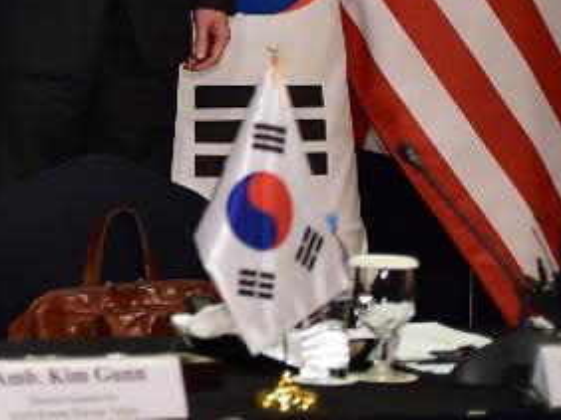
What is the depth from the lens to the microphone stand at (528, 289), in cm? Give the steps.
Opposite edges: (408, 144), (467, 383)
Real size parallel to the image plane ≈ 31.6 cm
Size in the image = √((467 - 408)² + (383 - 144)²) = 246 px
Focal length ≈ 4900 px
Depth = focal length × real size / size in the image = 4900 × 31.6 / 246 = 629.4 cm
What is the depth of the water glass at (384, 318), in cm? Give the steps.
Opposite edges: (384, 253), (384, 383)
Real size parallel to the image plane ≈ 17.0 cm
Size in the image = 383 - 253 = 130 px
Depth = focal length × real size / size in the image = 4900 × 17.0 / 130 = 640.8 cm
